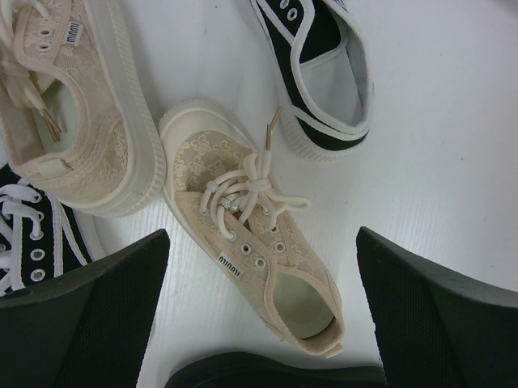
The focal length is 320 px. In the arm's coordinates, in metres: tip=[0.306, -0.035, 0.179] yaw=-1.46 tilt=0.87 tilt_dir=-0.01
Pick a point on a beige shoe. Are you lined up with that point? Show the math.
Beige shoe: at (222, 194)
Where the gripper would land if lowered vertically: (243, 216)
Offset right in the picture: about -0.016 m
Offset up in the picture: about 0.017 m
Picture right, in the arm's axes = (cos(yaw), sin(yaw)) = (cos(-1.46), sin(-1.46)) = (0.111, -0.994)
Picture up, in the arm's axes = (-sin(yaw), cos(yaw)) = (0.994, 0.111)
Move = offset right * picture right + offset up * picture up = -0.016 * (0.111, -0.994) + 0.017 * (0.994, 0.111) = (0.015, 0.018) m
Target = tip + move = (0.306, -0.035) + (0.015, 0.018) = (0.321, -0.017) m
Distance to move = sqrt(0.015^2 + 0.018^2) = 0.023 m
Lined up (within 0.02 m)? 0.023 >= 0.02, so no
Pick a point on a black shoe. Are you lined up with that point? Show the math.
Black shoe: at (241, 369)
Where the gripper would land if lowered vertically: (243, 216)
Offset right in the picture: about 0.000 m
Offset up in the picture: about -0.152 m
Picture right, in the arm's axes = (cos(yaw), sin(yaw)) = (cos(-1.46), sin(-1.46)) = (0.111, -0.994)
Picture up, in the arm's axes = (-sin(yaw), cos(yaw)) = (0.994, 0.111)
Move = offset right * picture right + offset up * picture up = 0.000 * (0.111, -0.994) + (-0.152) * (0.994, 0.111) = (-0.151, -0.017) m
Target = tip + move = (0.306, -0.035) + (-0.151, -0.017) = (0.155, -0.052) m
Distance to move = sqrt((-0.151)^2 + (-0.017)^2) = 0.152 m
Lined up (within 0.02 m)? 0.152 >= 0.02, so no
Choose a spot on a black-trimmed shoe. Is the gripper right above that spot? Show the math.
Black-trimmed shoe: at (324, 84)
Where the gripper would land if lowered vertically: (243, 216)
Offset right in the picture: about 0.080 m
Offset up in the picture: about 0.118 m
Picture right, in the arm's axes = (cos(yaw), sin(yaw)) = (cos(-1.46), sin(-1.46)) = (0.111, -0.994)
Picture up, in the arm's axes = (-sin(yaw), cos(yaw)) = (0.994, 0.111)
Move = offset right * picture right + offset up * picture up = 0.080 * (0.111, -0.994) + 0.118 * (0.994, 0.111) = (0.126, -0.066) m
Target = tip + move = (0.306, -0.035) + (0.126, -0.066) = (0.432, -0.101) m
Distance to move = sqrt(0.126^2 + (-0.066)^2) = 0.142 m
Lined up (within 0.02 m)? 0.142 >= 0.02, so no
